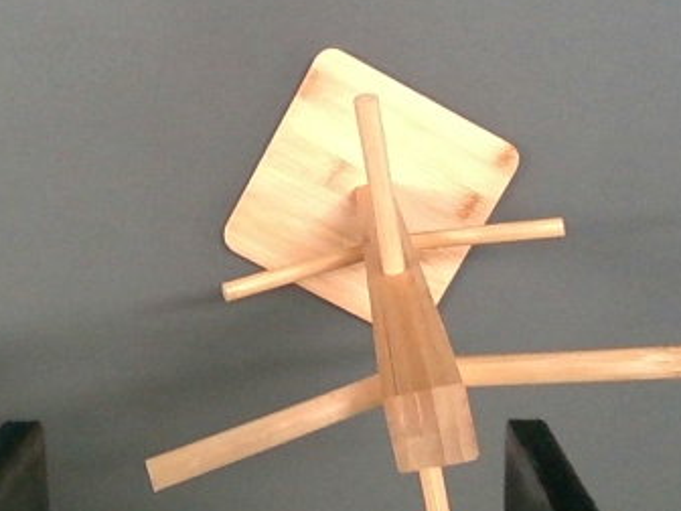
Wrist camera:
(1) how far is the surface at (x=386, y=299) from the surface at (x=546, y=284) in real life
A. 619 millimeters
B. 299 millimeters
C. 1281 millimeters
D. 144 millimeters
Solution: B
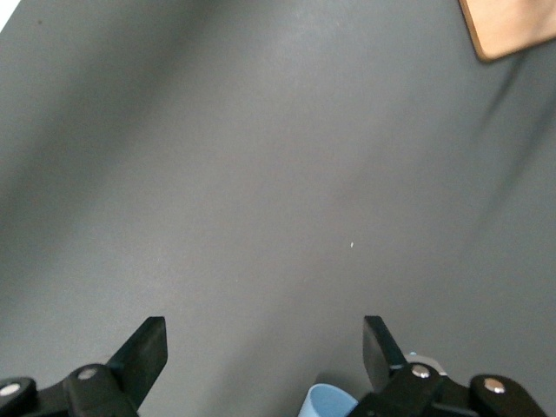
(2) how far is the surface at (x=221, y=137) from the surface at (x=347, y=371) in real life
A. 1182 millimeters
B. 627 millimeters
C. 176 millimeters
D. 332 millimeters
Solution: D
